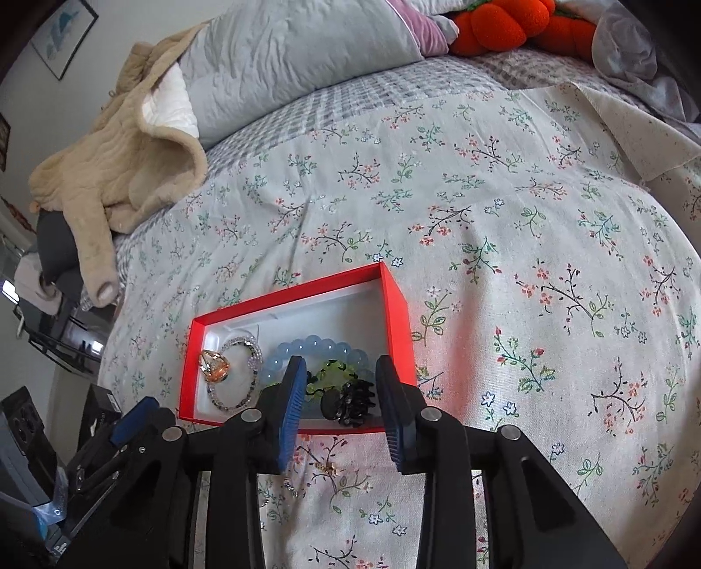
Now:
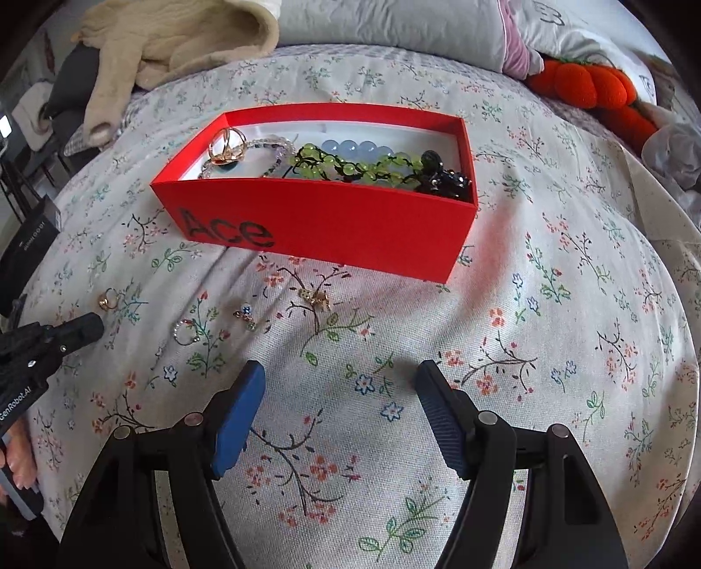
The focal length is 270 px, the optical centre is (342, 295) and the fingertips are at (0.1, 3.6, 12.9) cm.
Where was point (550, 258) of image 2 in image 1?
[529, 339]
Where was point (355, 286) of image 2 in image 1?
[352, 451]
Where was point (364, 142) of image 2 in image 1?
[309, 337]
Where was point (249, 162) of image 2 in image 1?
[235, 366]
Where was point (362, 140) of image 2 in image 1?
[307, 334]
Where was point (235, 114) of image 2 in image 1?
[204, 317]
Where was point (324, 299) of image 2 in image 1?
[332, 469]
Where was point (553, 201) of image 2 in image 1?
[526, 246]
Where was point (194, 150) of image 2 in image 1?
[191, 367]
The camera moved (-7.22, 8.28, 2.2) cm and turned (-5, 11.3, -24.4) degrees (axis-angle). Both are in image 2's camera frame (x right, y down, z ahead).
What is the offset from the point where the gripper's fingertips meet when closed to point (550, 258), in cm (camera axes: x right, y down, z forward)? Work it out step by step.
Same point in image 1: (529, 339)
Lens distortion: too large to triangulate
Depth ≈ 14.5 cm
Right of the camera ≈ 14.5 cm
Down from the camera ≈ -2.6 cm
From the fingertips = (right, down, depth) − fingertips = (14.5, -2.6, 14.5) − (0.1, 3.6, 12.9) = (14.4, -6.2, 1.6) cm
Between the fingers? no
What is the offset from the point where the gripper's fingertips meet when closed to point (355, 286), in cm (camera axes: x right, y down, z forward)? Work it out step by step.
Same point in image 1: (352, 451)
Lens distortion: too large to triangulate
Depth ≈ 14.0 cm
Right of the camera = (x − centre x) × depth / focal length = (355 − 342) × 14.0 / 270 = 0.7 cm
Down from the camera = (y − centre y) × depth / focal length = (286 − 295) × 14.0 / 270 = -0.5 cm
From the fingertips = (right, down, depth) − fingertips = (0.7, -0.5, 14.0) − (0.1, 3.6, 12.9) = (0.6, -4.1, 1.1) cm
Between the fingers? no
